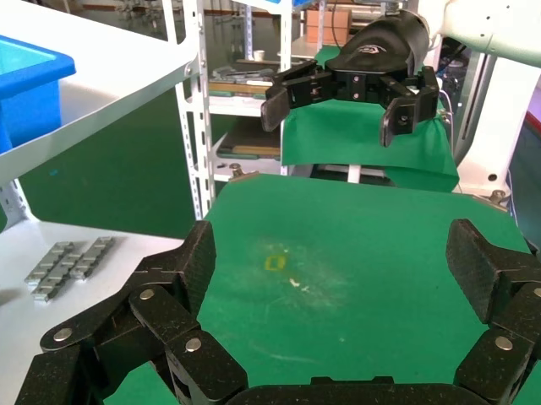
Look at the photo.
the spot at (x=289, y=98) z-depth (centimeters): 33.3
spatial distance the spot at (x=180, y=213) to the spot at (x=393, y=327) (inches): 64.0
